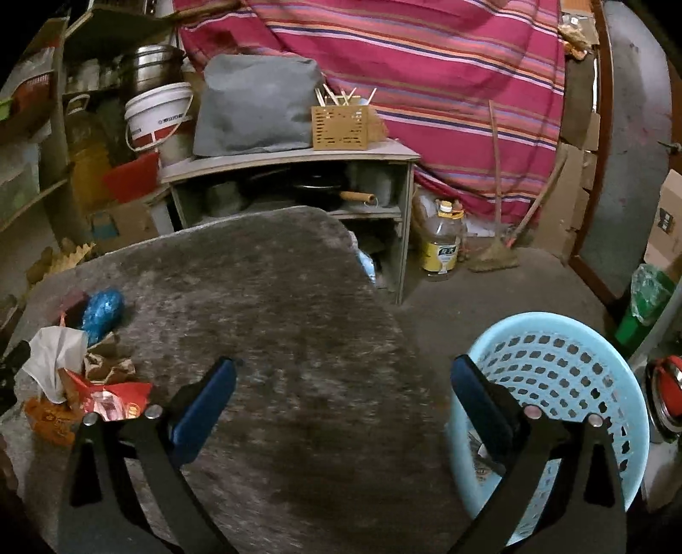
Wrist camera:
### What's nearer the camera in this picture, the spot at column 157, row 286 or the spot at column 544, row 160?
The spot at column 157, row 286

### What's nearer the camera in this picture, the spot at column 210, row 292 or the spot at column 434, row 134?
The spot at column 210, row 292

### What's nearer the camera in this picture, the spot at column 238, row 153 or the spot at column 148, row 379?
The spot at column 148, row 379

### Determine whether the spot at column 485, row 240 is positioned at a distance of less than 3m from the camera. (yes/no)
Yes

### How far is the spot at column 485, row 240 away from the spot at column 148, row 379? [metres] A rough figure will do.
About 1.43m

